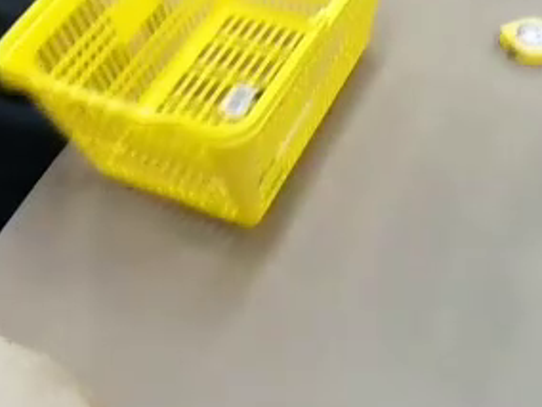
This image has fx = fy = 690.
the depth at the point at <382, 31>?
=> 79.2 centimetres
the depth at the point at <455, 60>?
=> 75.6 centimetres
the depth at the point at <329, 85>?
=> 67.0 centimetres
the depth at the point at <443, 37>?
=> 77.9 centimetres
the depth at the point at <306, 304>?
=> 60.9 centimetres
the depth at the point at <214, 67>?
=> 77.5 centimetres
